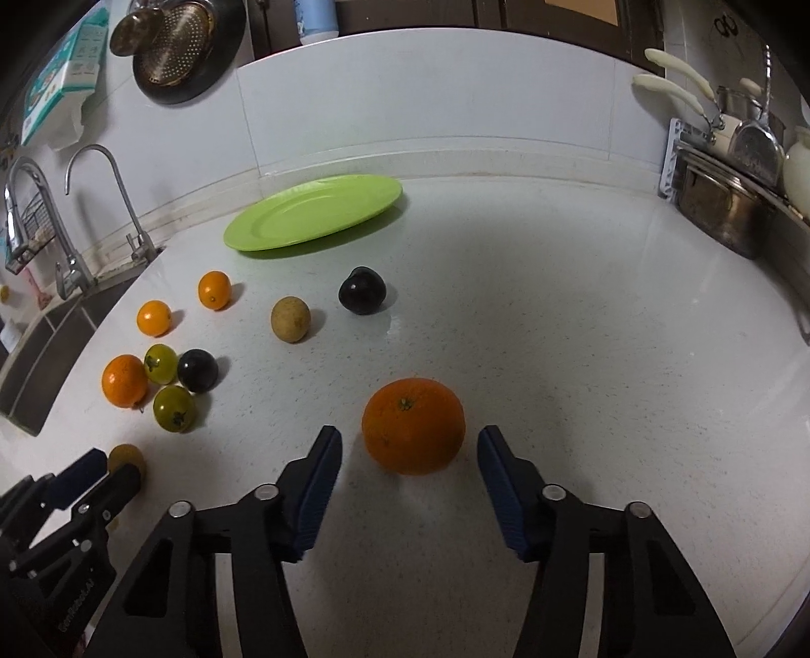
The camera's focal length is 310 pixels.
Question: Which side edge of the image does the tiny yellow fruit at pixel (x=291, y=318) fail to be nearer to than the big round orange at pixel (x=414, y=425), left or right?
Answer: right

Question: In which direction, rightward or leftward from the camera, would a sideways sweep of the green tomato at pixel (x=175, y=412) bring it into contact with the big round orange at pixel (x=414, y=425)?
Answer: rightward

Question: Would the horizontal pixel coordinate of the centre be smaller than that of the green tomato at pixel (x=175, y=412)?
Answer: no

Question: Discarding the one that sits lower in the picture, which of the tiny yellow fruit at pixel (x=291, y=318) or the big round orange at pixel (x=414, y=425) is kept?
Answer: the tiny yellow fruit

Question: Sorting items by how far they are from the camera, farthest first, does the tiny yellow fruit at pixel (x=291, y=318) come after the big round orange at pixel (x=414, y=425)?
Answer: no

